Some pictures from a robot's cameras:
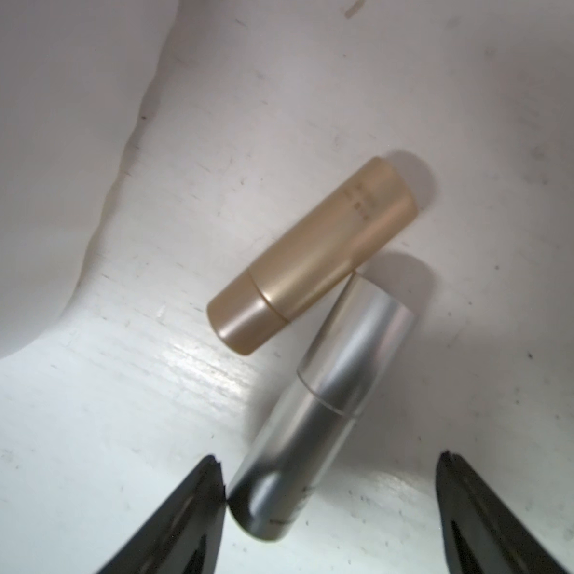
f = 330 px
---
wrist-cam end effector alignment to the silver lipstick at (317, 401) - 0.4cm to the left and 2.2cm up
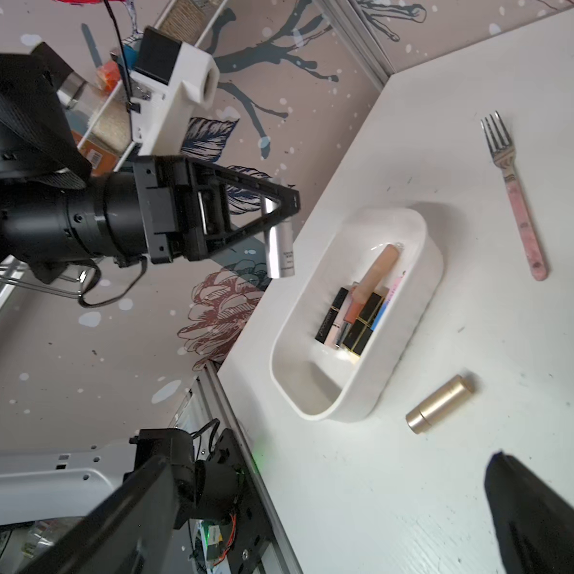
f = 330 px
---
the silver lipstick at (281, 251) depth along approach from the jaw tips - 20.2cm
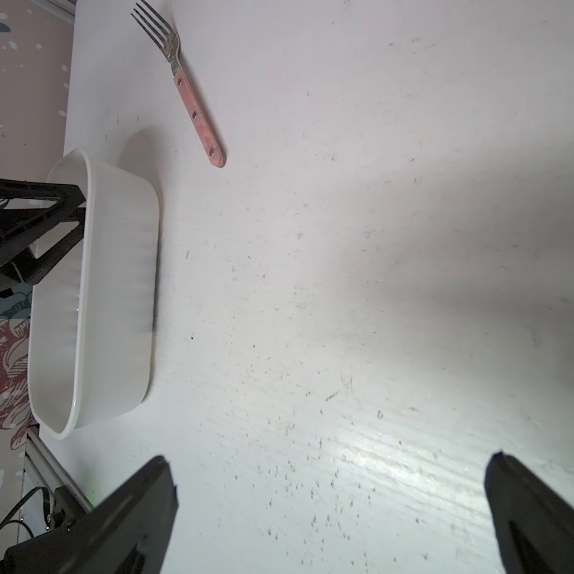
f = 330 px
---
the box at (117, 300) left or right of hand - left
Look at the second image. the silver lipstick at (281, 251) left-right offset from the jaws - 4.4cm to the left
